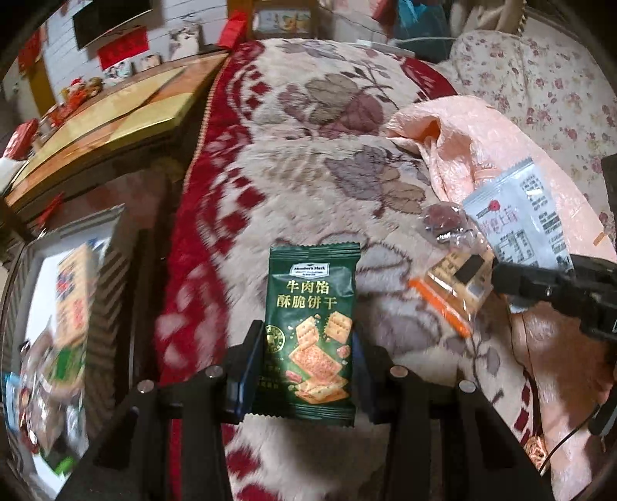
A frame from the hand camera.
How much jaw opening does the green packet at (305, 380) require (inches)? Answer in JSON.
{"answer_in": 1.7}
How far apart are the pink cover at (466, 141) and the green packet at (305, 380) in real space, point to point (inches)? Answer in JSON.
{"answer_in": 11.7}
